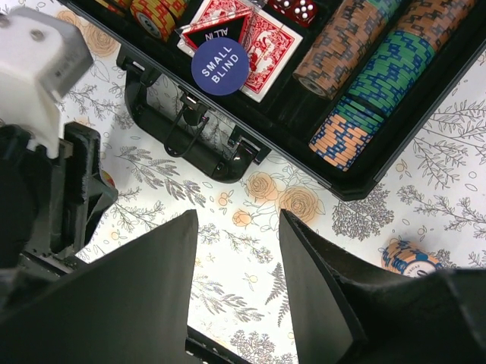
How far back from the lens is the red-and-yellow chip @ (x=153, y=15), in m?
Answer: About 0.244 m.
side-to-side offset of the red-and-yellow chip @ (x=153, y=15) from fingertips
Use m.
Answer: For the red-and-yellow chip @ (x=153, y=15): 0.069 m to the left.
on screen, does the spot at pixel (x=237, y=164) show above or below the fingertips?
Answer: In the picture, the spot at pixel (x=237, y=164) is above the fingertips.
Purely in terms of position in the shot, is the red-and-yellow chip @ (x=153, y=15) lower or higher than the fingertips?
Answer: In the shot, the red-and-yellow chip @ (x=153, y=15) appears higher than the fingertips.
